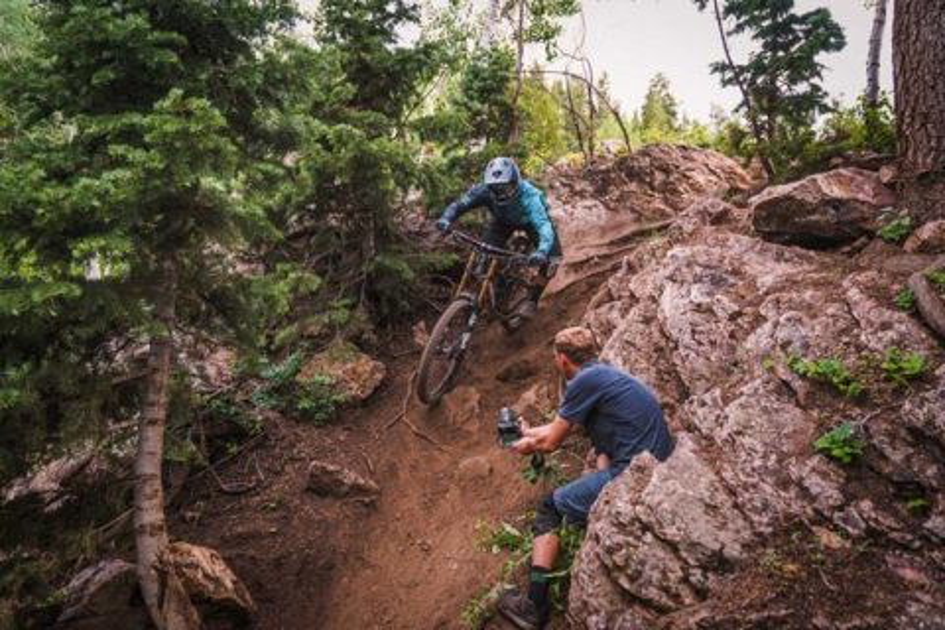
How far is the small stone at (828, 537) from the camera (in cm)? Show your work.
Edge pixels: (811, 528), (849, 546)
Real size ≈ 25.7 cm
Apparent size = √((849 − 811)² + (546 − 528)²) = 42 px
Focal length ≈ 560 px
Distance = focal length × real size / apparent size = 560 × 25.7 / 42 = 342.7 cm
